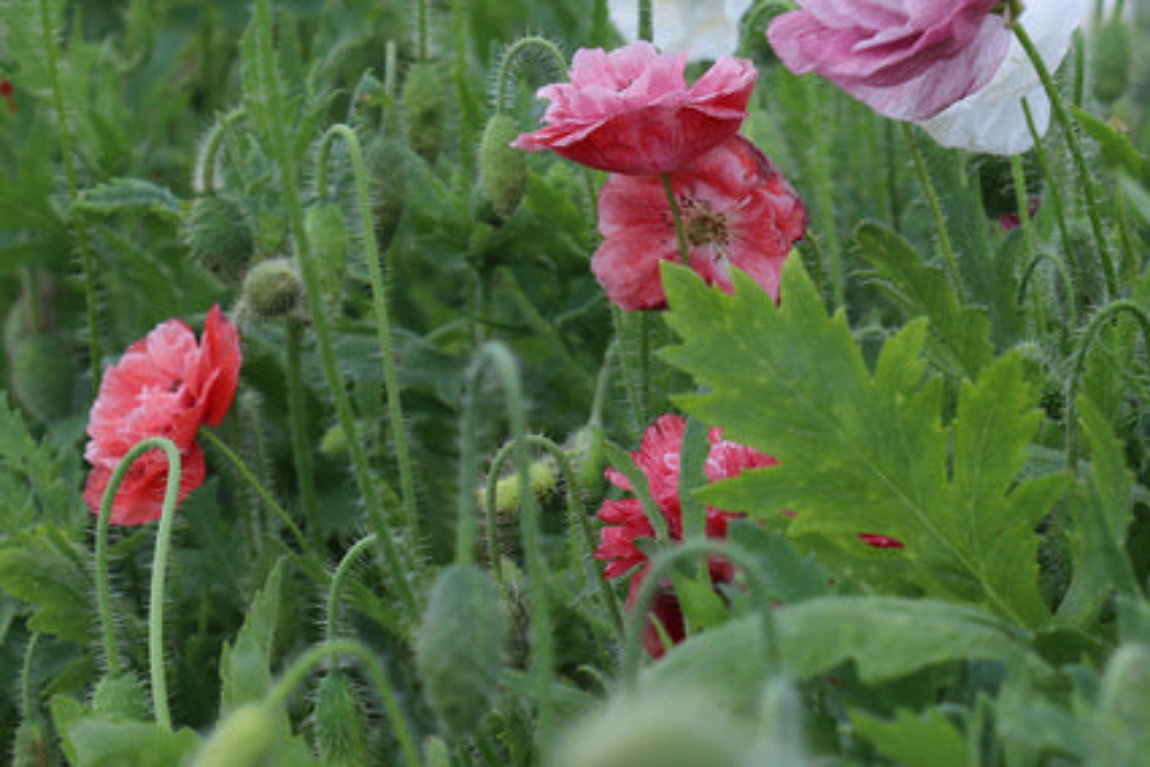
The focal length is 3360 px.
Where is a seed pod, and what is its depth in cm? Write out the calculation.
Position in the image: (460, 646)
Edges: (457, 735), (465, 565)
Span in the image = sqrt((465 - 457)^2 + (735 - 565)^2) = 170 px
Real span: about 2.3 cm
Depth = focal length * real span / span in the image = 3360 * 2.3 / 170 = 45.5 cm
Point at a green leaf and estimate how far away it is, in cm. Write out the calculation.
Position in the image: (870, 438)
Edges: (665, 282), (1035, 554)
Span in the image = sqrt((1035 - 665)^2 + (554 - 282)^2) = 459 px
Real span: about 6.7 cm
Depth = focal length * real span / span in the image = 3360 * 6.7 / 459 = 49.0 cm
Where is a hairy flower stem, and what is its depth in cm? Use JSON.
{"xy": [274, 103], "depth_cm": 50.6}
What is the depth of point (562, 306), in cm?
60.0
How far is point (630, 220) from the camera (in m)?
0.52
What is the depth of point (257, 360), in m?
0.60
